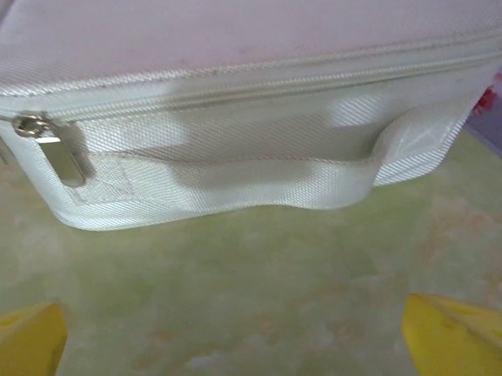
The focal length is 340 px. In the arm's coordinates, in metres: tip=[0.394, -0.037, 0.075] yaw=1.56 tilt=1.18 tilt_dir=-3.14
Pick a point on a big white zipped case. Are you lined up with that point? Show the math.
Big white zipped case: pixel (224, 78)
Spot straight below the gripper: (239, 375)
Offset right in the picture ≈ 0.000 m
Offset up in the picture ≈ 0.076 m
Picture right, in the arm's axes = (cos(yaw), sin(yaw)) = (cos(1.56), sin(1.56)) = (0.011, 1.000)
Picture up, in the arm's axes = (-sin(yaw), cos(yaw)) = (-1.000, 0.011)
Move = offset right × picture right + offset up × picture up = 0.000 × (0.011, 1.000) + 0.076 × (-1.000, 0.011) = (-0.076, 0.001) m
Goal = tip + move = (0.394, -0.037) + (-0.076, 0.001) = (0.318, -0.036) m
Length of the move = √((-0.076)² + 0.001²) = 0.076 m
Lined up (within 0.02 m)? 0.076 ≥ 0.02, so no
